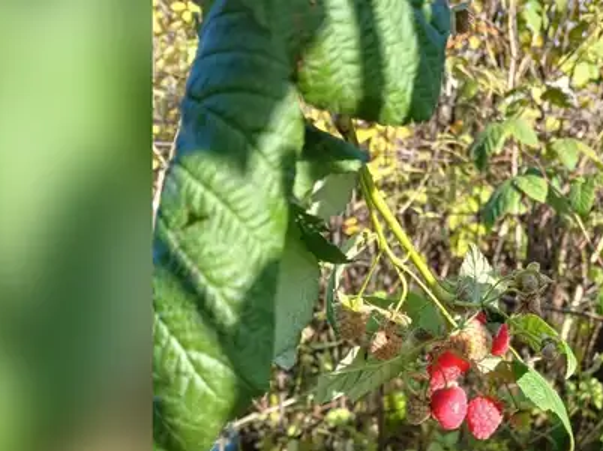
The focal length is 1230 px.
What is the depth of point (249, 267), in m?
0.403
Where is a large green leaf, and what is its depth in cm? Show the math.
Position in the image: (294, 298)
Edge pixels: (285, 369), (300, 232)
Span in the image = sqrt((300 - 285)^2 + (369 - 232)^2) = 138 px
Real span ≈ 5.4 cm
Depth = focal length * real span / span in the image = 1230 * 5.4 / 138 = 48.1 cm
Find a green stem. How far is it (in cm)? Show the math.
Position in the image: (393, 221)
Edge pixels: (342, 129), (443, 298)
Span in the image = sqrt((443 - 342)^2 + (298 - 129)^2) = 197 px
Real span ≈ 9.3 cm
Depth = focal length * real span / span in the image = 1230 * 9.3 / 197 = 58.1 cm
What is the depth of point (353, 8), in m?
0.466
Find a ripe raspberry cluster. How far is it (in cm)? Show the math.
Position in the image: (455, 376)
Edge pixels: (458, 427), (480, 312)
Span in the image = sqrt((480 - 458)^2 + (427 - 312)^2) = 117 px
Real span ≈ 5.9 cm
Depth = focal length * real span / span in the image = 1230 * 5.9 / 117 = 62.0 cm
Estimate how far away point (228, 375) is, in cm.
39.4
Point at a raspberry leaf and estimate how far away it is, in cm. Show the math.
Position in the image: (360, 375)
Edge pixels: (314, 391), (419, 351)
Span in the image = sqrt((419 - 314)^2 + (391 - 351)^2) = 112 px
Real span ≈ 5.7 cm
Depth = focal length * real span / span in the image = 1230 * 5.7 / 112 = 62.6 cm
